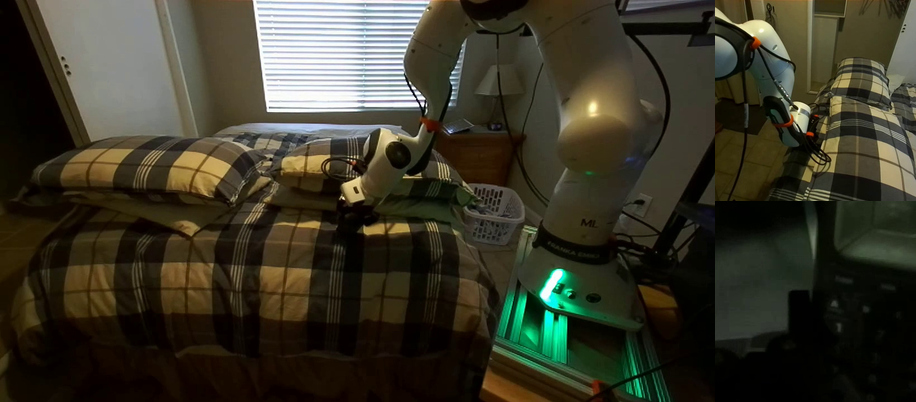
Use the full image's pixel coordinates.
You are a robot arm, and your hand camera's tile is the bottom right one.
| sensor-to-remote @ <897, 209> distance | 12.5 centimetres |
| the surface at <725, 265> camera distance | 23.2 centimetres |
| depth reading for the surface at <847, 238> | 13.3 centimetres |
| estimated 3D distance, the remote @ <897, 209> to the surface at <733, 286> | 12.4 centimetres |
| range delta the surface at <804, 277> minus the surface at <890, 274> | 8.7 centimetres |
| the surface at <789, 282> camera range | 22.4 centimetres |
| distance camera to the surface at <858, 232> | 13.1 centimetres |
